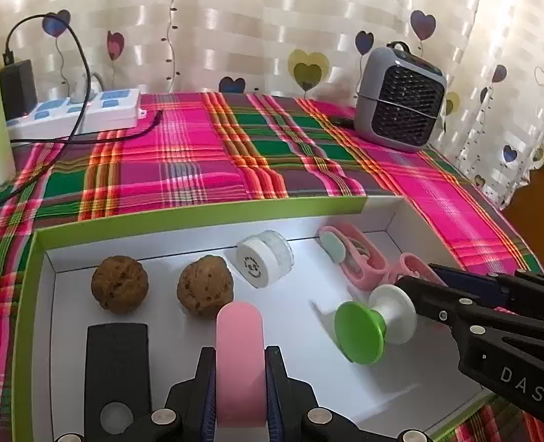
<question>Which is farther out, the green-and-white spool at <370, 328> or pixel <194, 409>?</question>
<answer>The green-and-white spool at <370, 328> is the farther one.</answer>
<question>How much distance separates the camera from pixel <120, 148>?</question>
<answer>I'd say 0.26m.</answer>
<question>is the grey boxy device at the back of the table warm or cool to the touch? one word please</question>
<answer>unknown</answer>
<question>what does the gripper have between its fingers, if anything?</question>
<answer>it has a pink, rounded, stick-like object between its black fingers.</answer>
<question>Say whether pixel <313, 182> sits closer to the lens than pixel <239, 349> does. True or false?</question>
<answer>false</answer>
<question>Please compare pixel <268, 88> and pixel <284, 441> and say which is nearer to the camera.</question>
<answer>The closer one is pixel <284, 441>.</answer>
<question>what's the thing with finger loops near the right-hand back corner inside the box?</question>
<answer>it looks like a pair of pink scissors.</answer>
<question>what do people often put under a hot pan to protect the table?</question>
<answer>a trivet or heatproof mat</answer>
